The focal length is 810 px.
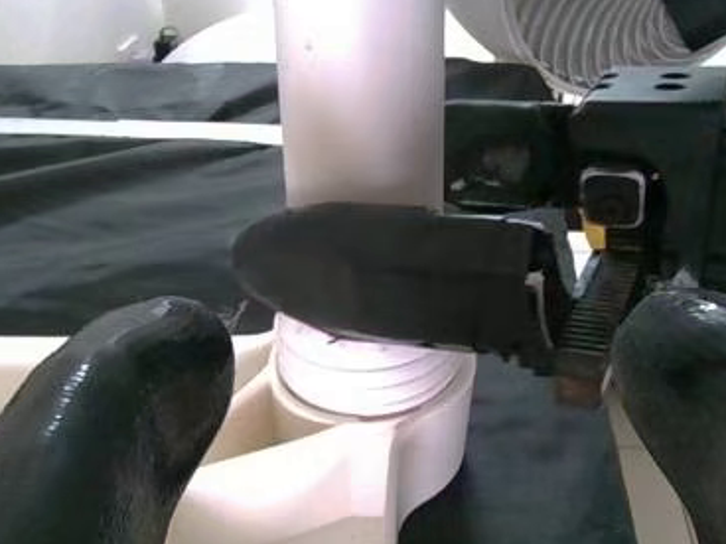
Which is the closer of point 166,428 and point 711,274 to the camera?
point 166,428

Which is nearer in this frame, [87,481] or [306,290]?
[87,481]

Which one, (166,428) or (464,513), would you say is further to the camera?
(464,513)

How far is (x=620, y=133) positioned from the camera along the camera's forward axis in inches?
6.28

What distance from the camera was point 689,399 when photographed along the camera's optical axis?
82mm

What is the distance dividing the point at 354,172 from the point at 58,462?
0.111 m

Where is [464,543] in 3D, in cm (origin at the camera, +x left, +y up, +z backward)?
(-2.9, -7.7, -22.6)

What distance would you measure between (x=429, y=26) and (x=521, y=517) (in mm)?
144

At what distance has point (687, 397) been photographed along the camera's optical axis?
83 millimetres

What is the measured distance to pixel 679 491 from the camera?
90mm

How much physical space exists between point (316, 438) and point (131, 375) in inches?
4.88

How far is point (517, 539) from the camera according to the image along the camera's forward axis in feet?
0.743

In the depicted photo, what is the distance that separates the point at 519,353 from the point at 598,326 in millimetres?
15

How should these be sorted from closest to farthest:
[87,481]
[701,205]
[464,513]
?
[87,481]
[701,205]
[464,513]

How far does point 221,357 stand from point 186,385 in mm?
10

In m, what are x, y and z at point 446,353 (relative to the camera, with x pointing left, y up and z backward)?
(-0.020, -0.020, -0.195)

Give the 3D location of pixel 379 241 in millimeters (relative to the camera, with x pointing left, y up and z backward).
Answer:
(-3, 6, -156)

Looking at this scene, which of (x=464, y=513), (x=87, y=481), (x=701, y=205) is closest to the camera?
(x=87, y=481)

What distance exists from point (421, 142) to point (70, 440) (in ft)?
0.374

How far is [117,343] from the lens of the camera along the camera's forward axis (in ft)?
0.265

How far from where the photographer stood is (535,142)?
17.8 cm

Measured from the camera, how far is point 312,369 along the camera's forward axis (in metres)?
0.193

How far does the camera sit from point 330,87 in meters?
0.163
